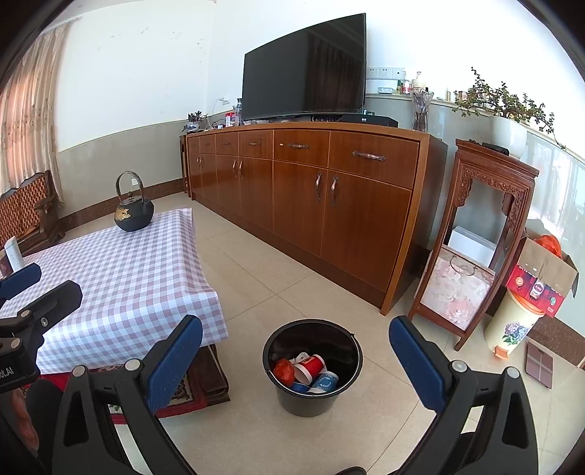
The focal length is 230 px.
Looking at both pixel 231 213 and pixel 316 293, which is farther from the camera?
pixel 231 213

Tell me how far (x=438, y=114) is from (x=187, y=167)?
2.449 meters

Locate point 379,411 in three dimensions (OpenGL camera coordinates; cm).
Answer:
(26.9, -50.7, -54.6)

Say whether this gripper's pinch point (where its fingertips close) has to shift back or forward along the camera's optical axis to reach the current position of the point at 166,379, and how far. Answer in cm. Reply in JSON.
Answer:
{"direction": "back", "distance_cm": 6.3}

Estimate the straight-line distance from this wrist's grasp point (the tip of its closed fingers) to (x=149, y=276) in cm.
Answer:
40.2

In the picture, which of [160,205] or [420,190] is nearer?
[420,190]

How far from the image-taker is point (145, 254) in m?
0.470

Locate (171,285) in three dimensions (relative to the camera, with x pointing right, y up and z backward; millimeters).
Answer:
(-232, -63, -373)

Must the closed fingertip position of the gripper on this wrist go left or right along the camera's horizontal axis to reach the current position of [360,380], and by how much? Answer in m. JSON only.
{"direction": "right", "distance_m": 0.222}

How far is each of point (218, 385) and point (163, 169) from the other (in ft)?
9.097

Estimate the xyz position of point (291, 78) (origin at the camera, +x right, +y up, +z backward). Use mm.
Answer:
(-21, 1129, -1134)

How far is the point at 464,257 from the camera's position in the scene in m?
0.743

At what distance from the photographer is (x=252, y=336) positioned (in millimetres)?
822

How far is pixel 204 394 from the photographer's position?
500 millimetres

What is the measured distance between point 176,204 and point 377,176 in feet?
7.321

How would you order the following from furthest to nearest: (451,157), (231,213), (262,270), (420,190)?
(231,213) > (262,270) > (451,157) > (420,190)

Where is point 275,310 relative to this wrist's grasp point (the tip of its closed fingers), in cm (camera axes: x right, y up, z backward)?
(-8.7, -21.7, -82.8)

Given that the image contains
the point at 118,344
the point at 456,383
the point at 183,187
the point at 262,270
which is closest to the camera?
the point at 456,383

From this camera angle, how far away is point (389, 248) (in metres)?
0.821

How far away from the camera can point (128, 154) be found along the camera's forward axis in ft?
6.417

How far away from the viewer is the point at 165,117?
6.792ft

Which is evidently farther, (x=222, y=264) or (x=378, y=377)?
(x=222, y=264)

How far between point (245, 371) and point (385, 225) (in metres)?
0.737

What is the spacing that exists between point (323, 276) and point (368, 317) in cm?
34.4

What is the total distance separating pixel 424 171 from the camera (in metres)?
0.619

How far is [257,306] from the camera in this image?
38.33 inches

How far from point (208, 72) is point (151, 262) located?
295.1cm
